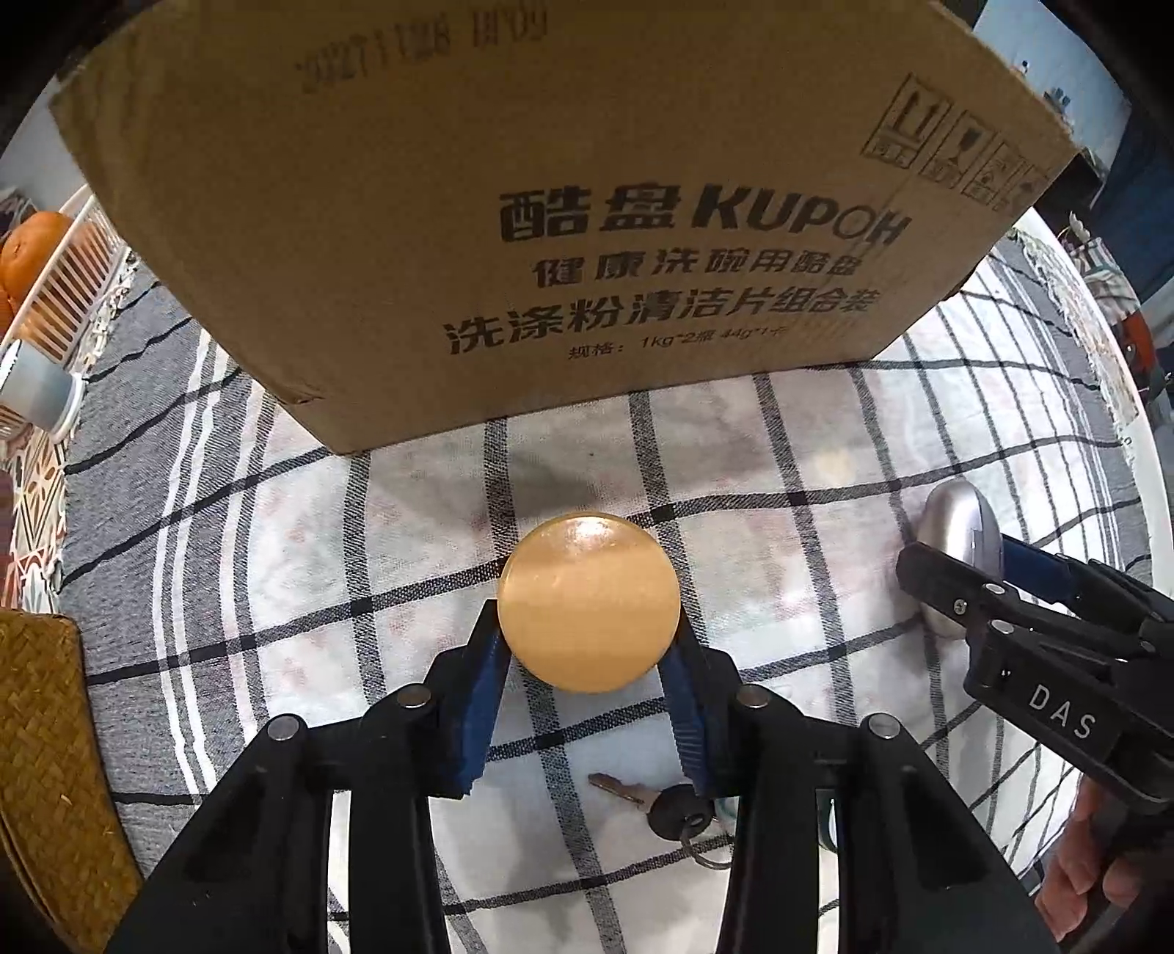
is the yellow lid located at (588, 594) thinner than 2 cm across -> no
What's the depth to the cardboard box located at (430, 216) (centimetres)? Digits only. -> 6.2
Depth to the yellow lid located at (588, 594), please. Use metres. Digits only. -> 0.095
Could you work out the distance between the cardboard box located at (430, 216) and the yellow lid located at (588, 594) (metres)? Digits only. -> 0.080
